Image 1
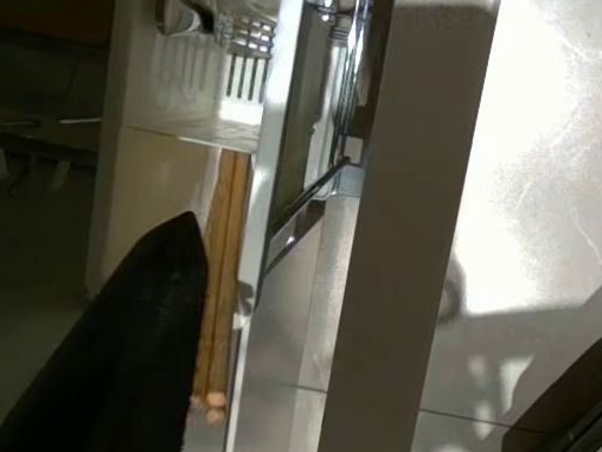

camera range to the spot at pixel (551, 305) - 924 millimetres.
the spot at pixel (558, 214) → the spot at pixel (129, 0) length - 680 millimetres.
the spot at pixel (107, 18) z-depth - 384 millimetres.
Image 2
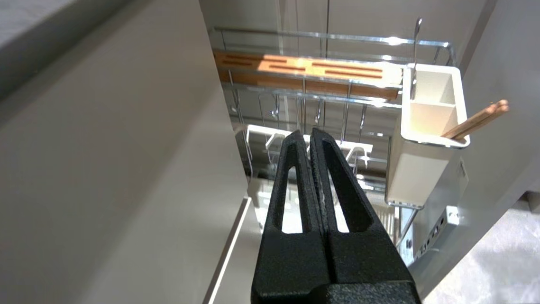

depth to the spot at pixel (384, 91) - 471 millimetres.
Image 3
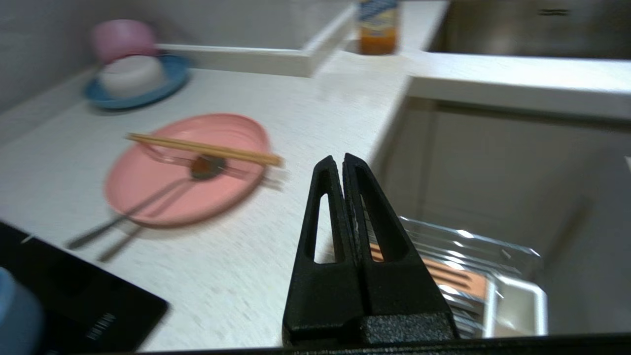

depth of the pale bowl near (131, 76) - 553 millimetres.
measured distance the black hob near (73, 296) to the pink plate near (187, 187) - 148 millimetres.
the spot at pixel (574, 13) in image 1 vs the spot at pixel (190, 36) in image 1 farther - The spot at pixel (574, 13) in image 1.
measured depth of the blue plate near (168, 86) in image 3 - 575 millimetres.
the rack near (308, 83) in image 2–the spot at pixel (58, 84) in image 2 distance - 390 millimetres.
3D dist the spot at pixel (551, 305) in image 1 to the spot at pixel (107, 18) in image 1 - 699 millimetres.
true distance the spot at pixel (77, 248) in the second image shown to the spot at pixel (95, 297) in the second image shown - 46 millimetres.
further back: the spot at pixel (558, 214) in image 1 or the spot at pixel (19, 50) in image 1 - The spot at pixel (558, 214) in image 1.
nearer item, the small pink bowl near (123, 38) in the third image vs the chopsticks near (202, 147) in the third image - The chopsticks.
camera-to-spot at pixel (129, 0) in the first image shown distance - 346 millimetres.
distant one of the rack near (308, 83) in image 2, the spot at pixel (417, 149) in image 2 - The rack near (308, 83) in image 2.
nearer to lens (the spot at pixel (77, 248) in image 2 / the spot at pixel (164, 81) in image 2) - The spot at pixel (77, 248) in image 2.
